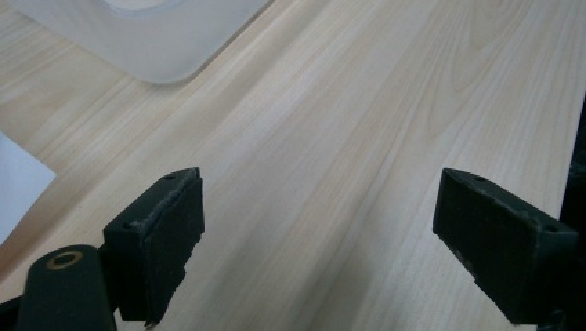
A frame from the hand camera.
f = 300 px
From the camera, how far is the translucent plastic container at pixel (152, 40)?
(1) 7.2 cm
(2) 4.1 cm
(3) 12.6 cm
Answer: 3
